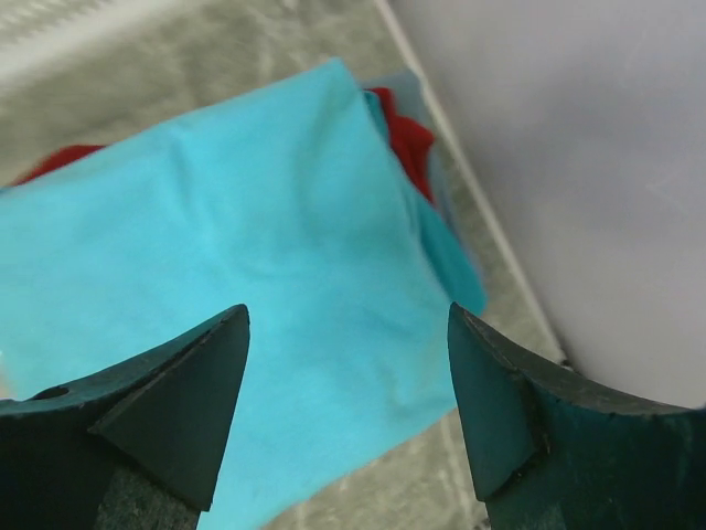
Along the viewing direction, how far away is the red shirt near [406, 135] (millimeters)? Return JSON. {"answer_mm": 265}
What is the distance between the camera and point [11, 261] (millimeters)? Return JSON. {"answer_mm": 220}
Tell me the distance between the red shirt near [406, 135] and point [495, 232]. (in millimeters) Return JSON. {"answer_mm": 160}
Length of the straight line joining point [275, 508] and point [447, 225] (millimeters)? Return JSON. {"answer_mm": 190}
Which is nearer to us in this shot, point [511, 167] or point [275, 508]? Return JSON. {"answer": "point [275, 508]"}
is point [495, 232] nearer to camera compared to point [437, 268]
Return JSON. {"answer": false}
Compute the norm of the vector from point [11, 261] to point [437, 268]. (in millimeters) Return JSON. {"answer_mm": 227}
